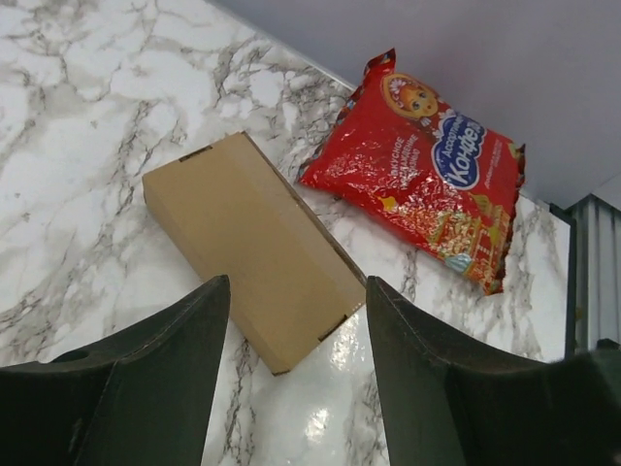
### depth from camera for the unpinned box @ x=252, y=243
29.1 cm

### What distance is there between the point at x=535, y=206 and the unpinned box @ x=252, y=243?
40.9 cm

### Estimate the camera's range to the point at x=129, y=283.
29.9 cm

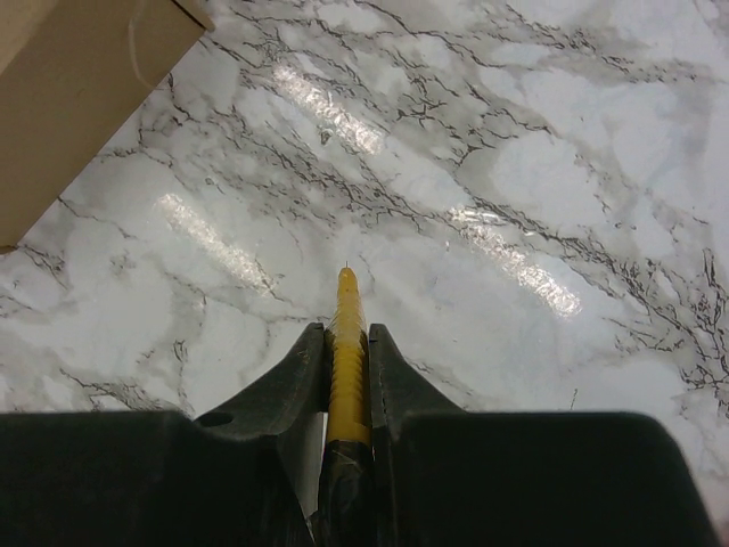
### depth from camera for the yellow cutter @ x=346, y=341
12.8 cm

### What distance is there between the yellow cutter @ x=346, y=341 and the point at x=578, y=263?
16.9 cm

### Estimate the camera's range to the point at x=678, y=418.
25.1 cm

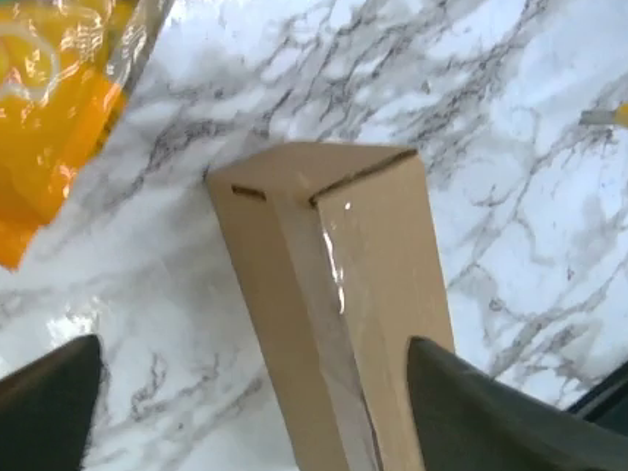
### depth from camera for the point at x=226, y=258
28.3 cm

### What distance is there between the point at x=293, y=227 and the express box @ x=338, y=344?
4.8 cm

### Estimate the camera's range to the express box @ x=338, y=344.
21.6 cm

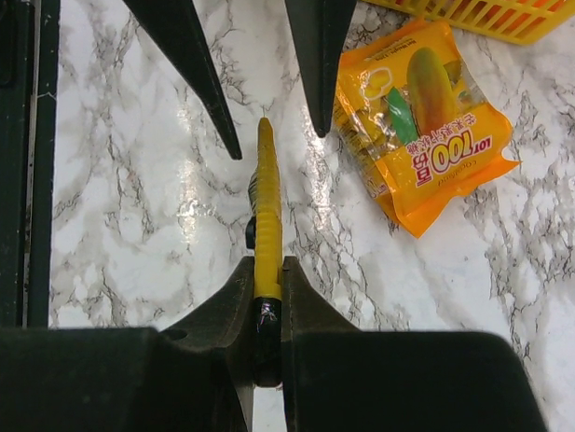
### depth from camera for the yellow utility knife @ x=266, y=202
14.0 cm

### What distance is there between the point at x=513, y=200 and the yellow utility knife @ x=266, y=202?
35.5 cm

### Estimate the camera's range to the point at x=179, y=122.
41.8 cm

